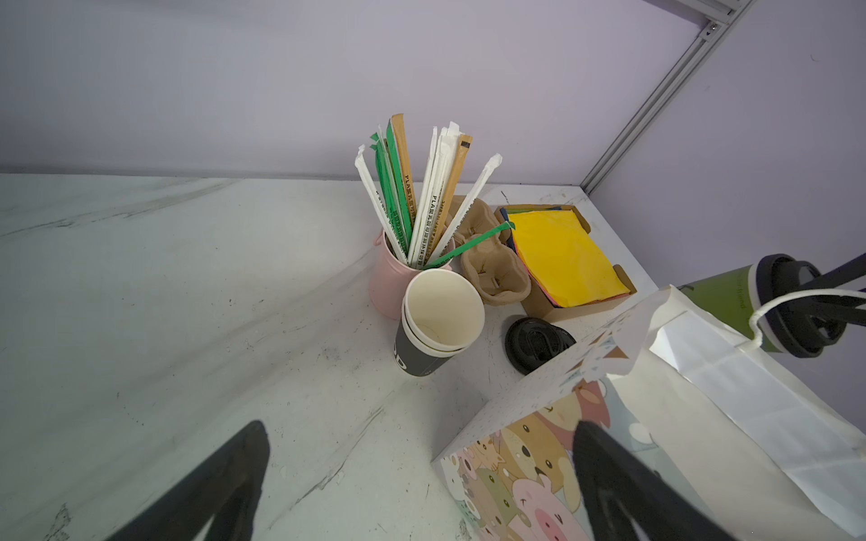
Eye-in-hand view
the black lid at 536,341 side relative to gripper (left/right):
Right.
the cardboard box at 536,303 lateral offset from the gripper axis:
17.9 cm to the right.
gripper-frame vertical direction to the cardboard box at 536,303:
Down.
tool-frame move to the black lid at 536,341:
16.4 cm to the right; 20.8 cm down; 29.3 cm forward.
